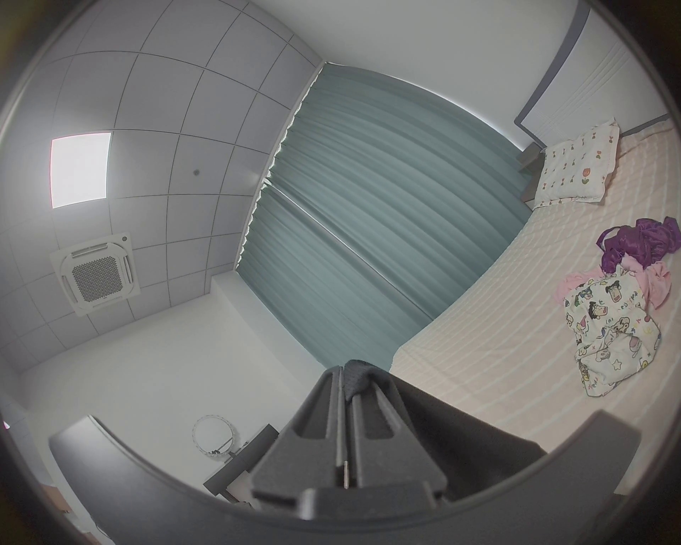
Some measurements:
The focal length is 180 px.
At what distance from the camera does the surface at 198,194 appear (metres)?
1.60 m

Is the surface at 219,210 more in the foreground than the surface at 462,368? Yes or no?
No

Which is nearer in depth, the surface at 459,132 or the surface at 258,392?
The surface at 459,132

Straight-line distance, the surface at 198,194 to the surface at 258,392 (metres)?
2.53 m

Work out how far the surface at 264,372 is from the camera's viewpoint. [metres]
2.30 m

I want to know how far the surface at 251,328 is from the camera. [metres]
2.40 m

